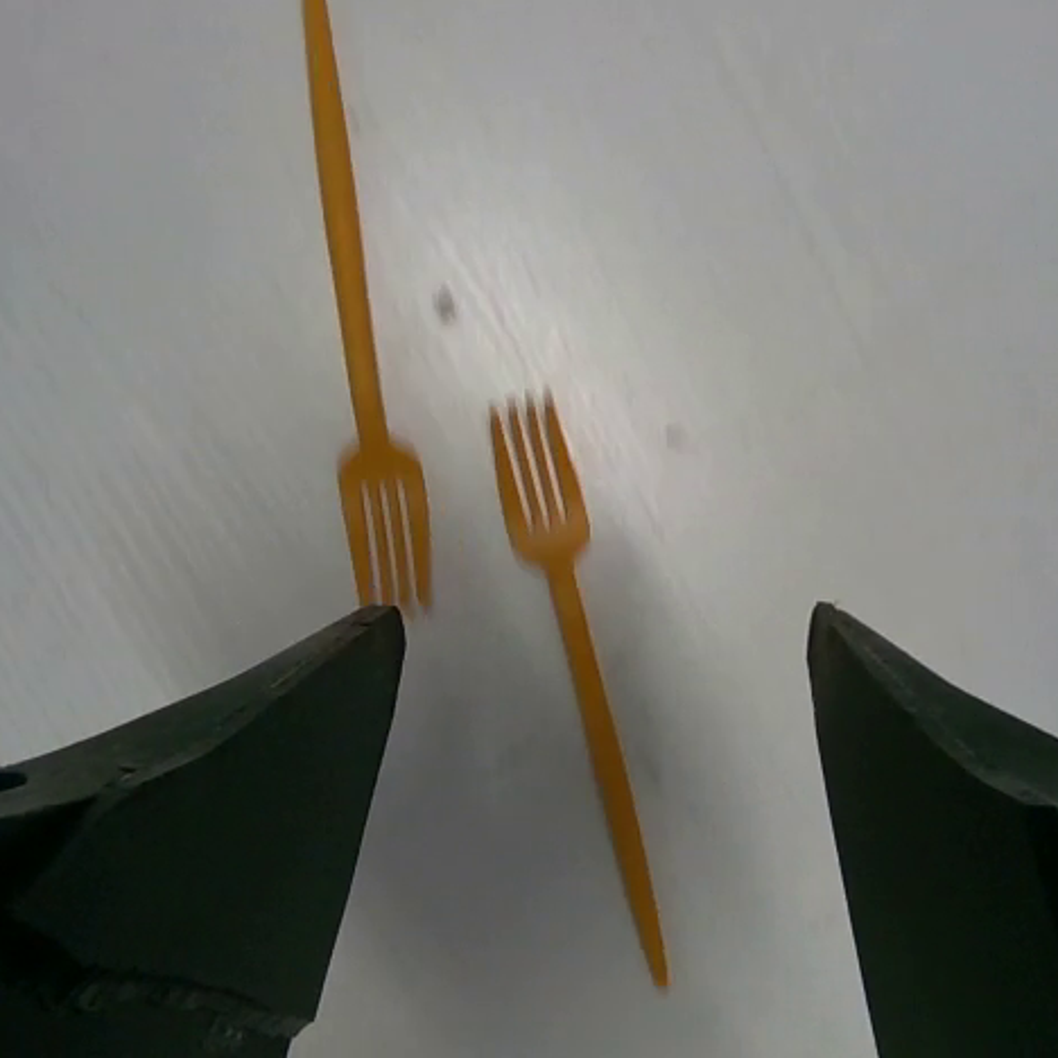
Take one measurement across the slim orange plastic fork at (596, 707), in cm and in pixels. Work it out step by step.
Actual span ≈ 17.5 cm
Opposite edges: (515, 404), (669, 978)
Span in pixels = √((669 − 515)² + (978 − 404)²) = 594 px
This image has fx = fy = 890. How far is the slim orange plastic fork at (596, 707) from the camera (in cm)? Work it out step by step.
Depth = focal length × actual span / span in pixels = 890 × 17.5 / 594 = 26.2 cm
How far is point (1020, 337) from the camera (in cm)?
26.8
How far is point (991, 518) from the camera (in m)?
0.27
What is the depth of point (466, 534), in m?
0.25
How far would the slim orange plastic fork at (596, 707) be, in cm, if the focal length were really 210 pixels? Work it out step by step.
Depth = focal length × actual span / span in pixels = 210 × 17.5 / 594 = 6.2 cm
